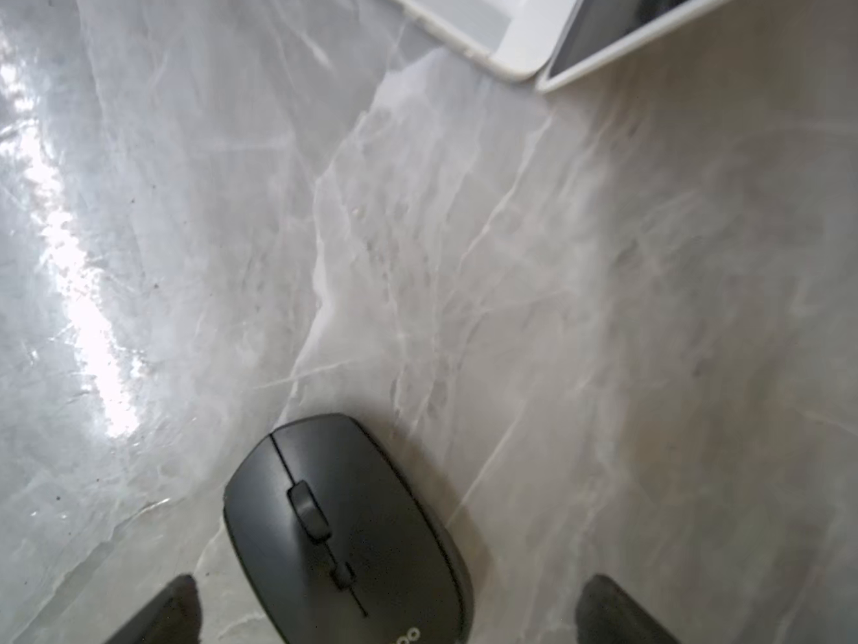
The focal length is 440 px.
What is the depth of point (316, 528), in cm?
13.0
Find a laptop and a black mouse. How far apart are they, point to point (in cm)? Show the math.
Laptop: at (548, 22), depth ≈ 12.5 cm
Black mouse: at (349, 557), depth ≈ 13.2 cm
Difference in the image plane ≈ 15.7 cm
Depth difference = 13.2 - 12.5 = 0.7 cm
Total distance = √(difference in the image plane² + depth difference²) = √(15.7² + 0.7²) = 15.7 cm
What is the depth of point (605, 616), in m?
0.086
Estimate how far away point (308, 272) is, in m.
0.139
